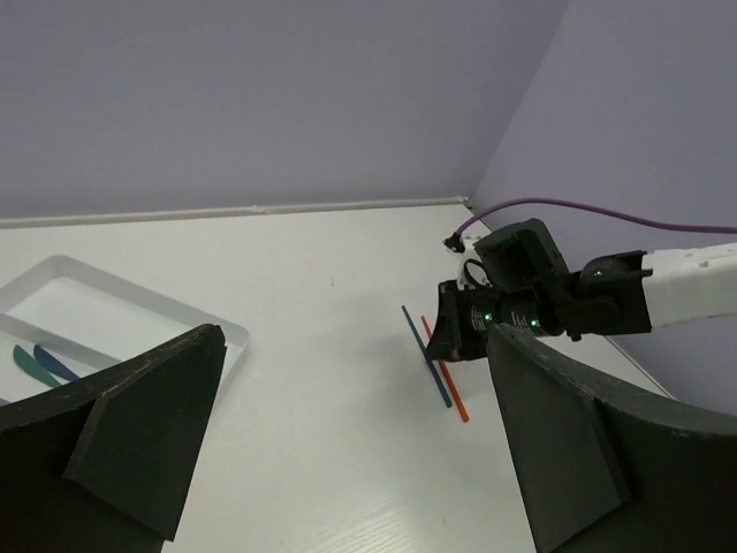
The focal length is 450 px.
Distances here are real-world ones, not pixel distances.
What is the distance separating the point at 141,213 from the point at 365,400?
0.451 metres

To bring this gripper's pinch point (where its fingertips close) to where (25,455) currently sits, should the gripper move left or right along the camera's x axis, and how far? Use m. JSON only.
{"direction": "left", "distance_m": 0.048}

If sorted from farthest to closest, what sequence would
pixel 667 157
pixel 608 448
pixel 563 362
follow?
1. pixel 667 157
2. pixel 563 362
3. pixel 608 448

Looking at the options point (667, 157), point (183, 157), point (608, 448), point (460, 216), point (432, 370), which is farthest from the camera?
point (460, 216)

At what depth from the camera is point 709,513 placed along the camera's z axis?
0.055 meters

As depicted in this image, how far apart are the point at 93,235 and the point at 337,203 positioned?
1.422 feet

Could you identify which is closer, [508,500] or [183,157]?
[508,500]

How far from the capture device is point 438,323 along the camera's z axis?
0.574m

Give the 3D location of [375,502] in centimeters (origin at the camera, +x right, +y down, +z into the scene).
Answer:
(0.4, 22.7, 46.4)

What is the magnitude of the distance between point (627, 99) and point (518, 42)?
8.80 inches

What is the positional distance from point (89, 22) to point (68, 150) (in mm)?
170

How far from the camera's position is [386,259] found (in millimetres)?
793

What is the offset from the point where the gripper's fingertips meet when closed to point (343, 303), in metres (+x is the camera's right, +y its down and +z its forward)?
(-0.036, 0.014, 0.525)

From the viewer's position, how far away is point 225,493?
0.425 m

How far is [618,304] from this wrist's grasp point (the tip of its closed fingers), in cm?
33.9

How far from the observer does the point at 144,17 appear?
1.761ft

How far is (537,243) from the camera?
43.0 centimetres

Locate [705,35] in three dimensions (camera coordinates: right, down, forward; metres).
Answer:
(0.498, -0.370, 0.667)

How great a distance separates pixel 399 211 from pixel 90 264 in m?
0.576

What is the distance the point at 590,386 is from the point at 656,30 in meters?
0.865

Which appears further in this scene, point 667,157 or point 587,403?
point 667,157

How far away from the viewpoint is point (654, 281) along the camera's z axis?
0.381 meters

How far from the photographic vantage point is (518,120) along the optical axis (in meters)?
0.960

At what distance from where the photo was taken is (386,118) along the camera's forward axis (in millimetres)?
819

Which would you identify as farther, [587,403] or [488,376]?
[488,376]

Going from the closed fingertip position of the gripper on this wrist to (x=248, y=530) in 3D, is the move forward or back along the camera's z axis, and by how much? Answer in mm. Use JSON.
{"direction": "forward", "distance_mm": 258}

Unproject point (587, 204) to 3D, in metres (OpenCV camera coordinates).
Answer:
(0.417, -0.151, 0.864)
